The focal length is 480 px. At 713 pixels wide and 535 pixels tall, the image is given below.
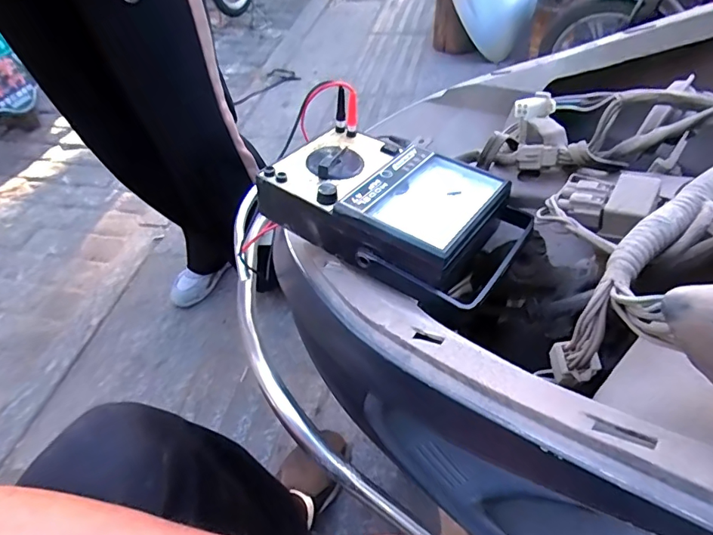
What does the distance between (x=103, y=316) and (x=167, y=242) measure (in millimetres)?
296

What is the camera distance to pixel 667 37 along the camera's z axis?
42.5 cm

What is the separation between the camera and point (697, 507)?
162mm

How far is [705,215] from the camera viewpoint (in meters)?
0.237

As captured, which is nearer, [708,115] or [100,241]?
[708,115]

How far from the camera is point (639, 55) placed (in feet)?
1.434

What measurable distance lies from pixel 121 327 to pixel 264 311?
374mm

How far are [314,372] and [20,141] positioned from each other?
1663mm

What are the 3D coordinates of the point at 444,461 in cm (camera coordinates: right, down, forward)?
(8.0, 17.7, 44.0)

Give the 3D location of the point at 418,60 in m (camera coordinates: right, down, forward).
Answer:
(0.288, -0.955, 2.221)

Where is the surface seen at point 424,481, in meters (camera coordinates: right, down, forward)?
(0.061, 0.193, 0.434)

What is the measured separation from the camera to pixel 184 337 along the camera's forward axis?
1.164 meters

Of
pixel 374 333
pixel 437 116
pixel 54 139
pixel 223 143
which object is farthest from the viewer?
pixel 54 139

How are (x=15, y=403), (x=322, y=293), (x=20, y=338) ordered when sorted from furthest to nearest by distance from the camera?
(x=20, y=338), (x=15, y=403), (x=322, y=293)

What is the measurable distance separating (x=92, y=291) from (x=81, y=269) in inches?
4.91

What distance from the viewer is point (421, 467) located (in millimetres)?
429

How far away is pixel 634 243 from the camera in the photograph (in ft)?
0.765

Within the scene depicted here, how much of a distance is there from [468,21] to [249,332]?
78.65 inches

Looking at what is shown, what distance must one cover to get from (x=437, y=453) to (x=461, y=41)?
212.6 cm

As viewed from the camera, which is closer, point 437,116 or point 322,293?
point 322,293

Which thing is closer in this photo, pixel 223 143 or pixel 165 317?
pixel 223 143

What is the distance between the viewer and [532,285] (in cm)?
40.0

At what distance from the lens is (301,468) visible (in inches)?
32.01
